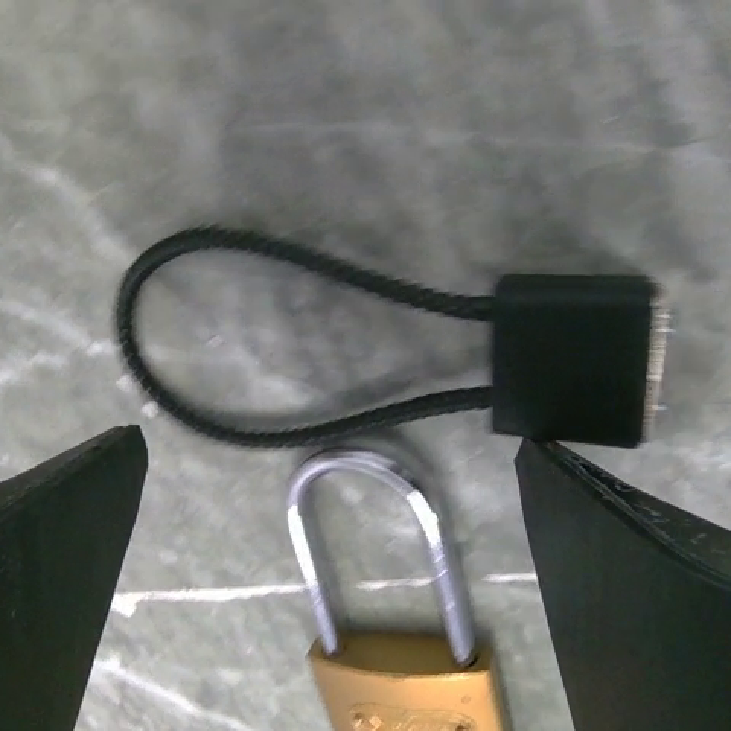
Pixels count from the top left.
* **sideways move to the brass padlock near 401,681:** Right: 1.9 centimeters.
